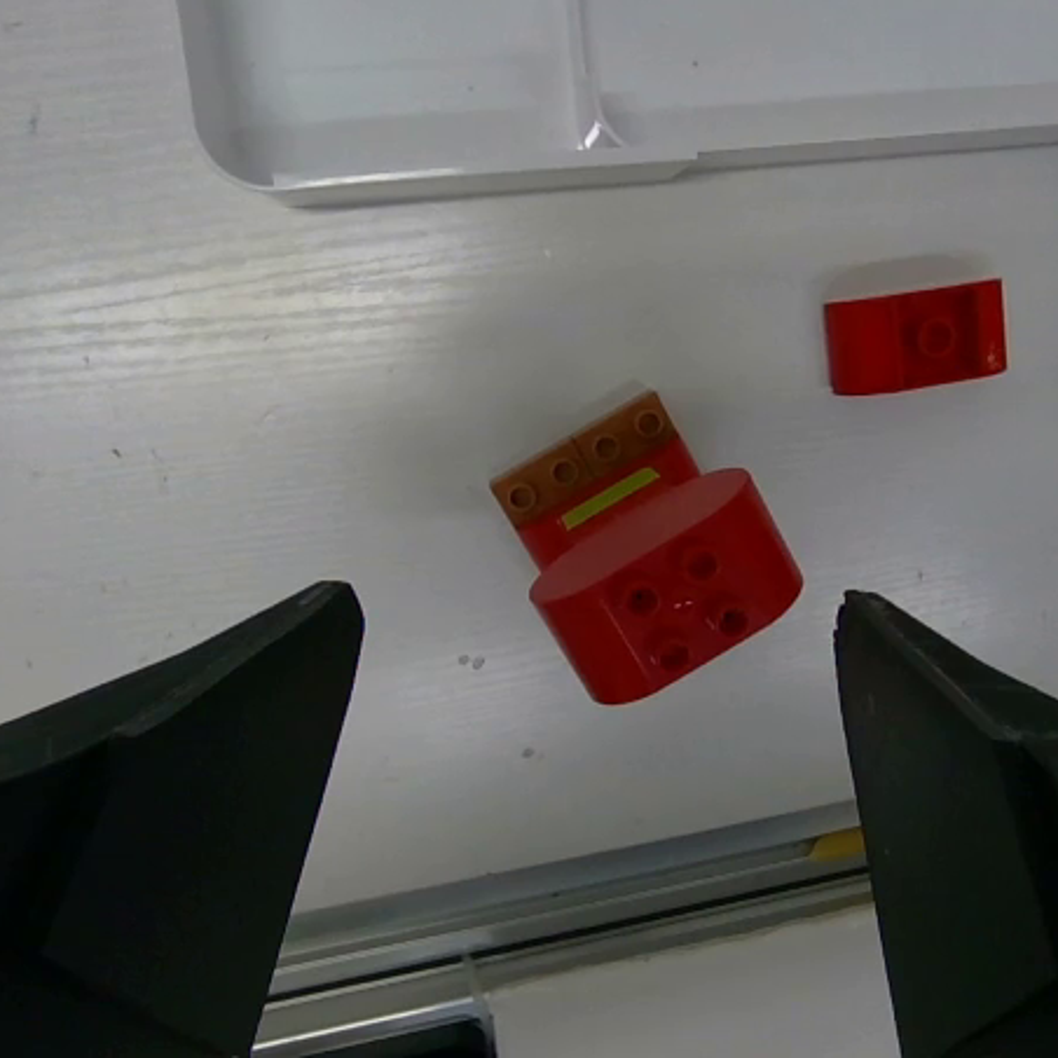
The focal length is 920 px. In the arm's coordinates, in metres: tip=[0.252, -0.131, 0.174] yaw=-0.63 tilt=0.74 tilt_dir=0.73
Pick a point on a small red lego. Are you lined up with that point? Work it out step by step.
Small red lego: at (665, 565)
Going straight down, the gripper lands at: (517, 480)
Gap right in the picture ≈ 0.028 m
Gap up in the picture ≈ -0.007 m
Picture right, in the arm's axes = (cos(yaw), sin(yaw)) = (cos(-0.63), sin(-0.63)) = (0.808, -0.589)
Picture up, in the arm's axes = (-sin(yaw), cos(yaw)) = (0.589, 0.808)
Move = gap right × picture right + gap up × picture up = 0.028 × (0.808, -0.589) + (-0.007) × (0.589, 0.808) = (0.019, -0.022) m
New position = tip + move = (0.252, -0.131) + (0.019, -0.022) = (0.271, -0.153) m
Distance to move = √(0.019² + (-0.022)²) = 0.029 m
Lined up (within 0.02 m)? 0.029 ≥ 0.02, so no
